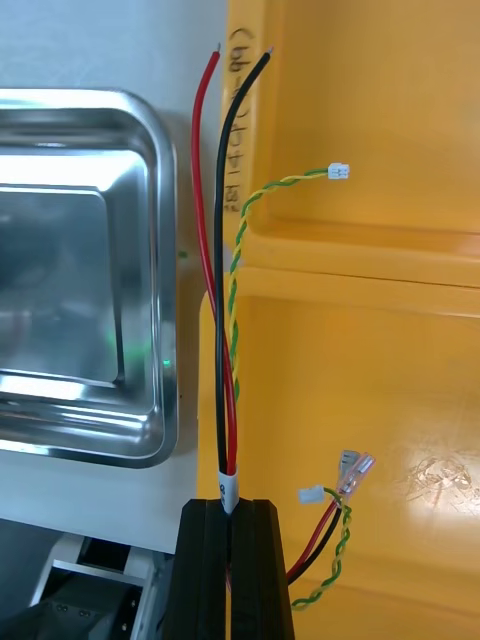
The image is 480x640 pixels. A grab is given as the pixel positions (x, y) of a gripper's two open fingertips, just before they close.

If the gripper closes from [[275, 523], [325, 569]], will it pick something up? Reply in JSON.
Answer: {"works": true}

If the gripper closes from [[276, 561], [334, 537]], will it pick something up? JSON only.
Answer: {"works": true}

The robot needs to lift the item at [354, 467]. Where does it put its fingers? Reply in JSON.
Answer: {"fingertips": [[281, 550], [345, 533]]}

